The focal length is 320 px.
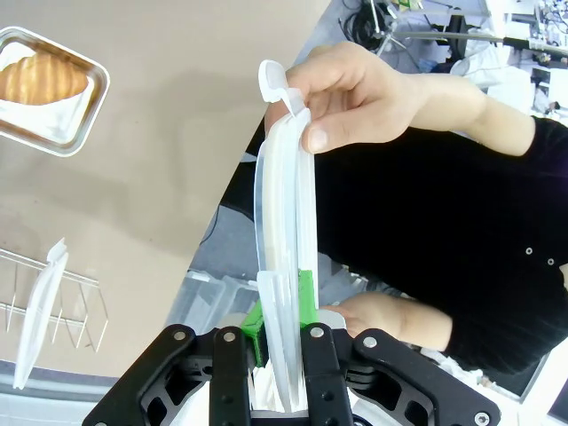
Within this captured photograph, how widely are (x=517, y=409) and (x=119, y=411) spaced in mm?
4007

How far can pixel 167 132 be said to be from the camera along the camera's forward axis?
18.73 inches

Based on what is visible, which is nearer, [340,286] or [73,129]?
[73,129]

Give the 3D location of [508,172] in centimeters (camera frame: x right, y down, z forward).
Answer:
(32.7, -6.8, 38.9)

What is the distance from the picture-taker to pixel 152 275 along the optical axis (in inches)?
21.16

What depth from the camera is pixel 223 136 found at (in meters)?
0.55

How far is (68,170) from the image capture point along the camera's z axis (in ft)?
1.28

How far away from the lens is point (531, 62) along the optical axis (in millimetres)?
3382

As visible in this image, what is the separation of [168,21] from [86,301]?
1.542 ft

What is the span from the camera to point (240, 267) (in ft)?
6.30

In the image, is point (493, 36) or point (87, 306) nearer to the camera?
point (87, 306)

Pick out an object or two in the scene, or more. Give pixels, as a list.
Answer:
- clear lid (283, 204)

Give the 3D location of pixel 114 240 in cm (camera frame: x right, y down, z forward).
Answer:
(-27.4, 3.5, 47.1)

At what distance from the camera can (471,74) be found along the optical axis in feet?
7.00

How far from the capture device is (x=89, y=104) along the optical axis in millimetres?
373

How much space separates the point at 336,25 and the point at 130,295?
1.97 meters

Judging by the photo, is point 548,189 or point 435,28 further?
point 435,28

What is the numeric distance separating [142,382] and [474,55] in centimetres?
287.5
